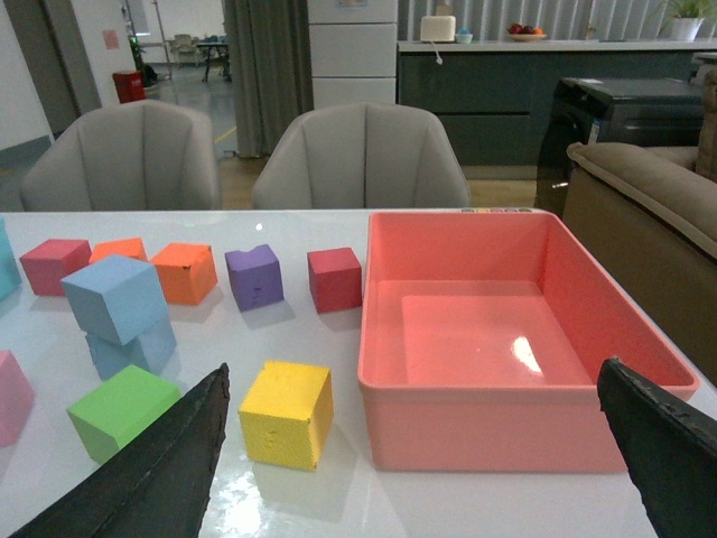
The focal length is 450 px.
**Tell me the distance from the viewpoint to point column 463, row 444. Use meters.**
0.347 meters

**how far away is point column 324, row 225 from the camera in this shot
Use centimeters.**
81.8 centimeters

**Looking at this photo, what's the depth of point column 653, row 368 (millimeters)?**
360 millimeters

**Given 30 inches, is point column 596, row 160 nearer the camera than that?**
no

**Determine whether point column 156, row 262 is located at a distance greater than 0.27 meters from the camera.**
yes

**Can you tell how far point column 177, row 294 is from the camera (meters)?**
0.587 meters

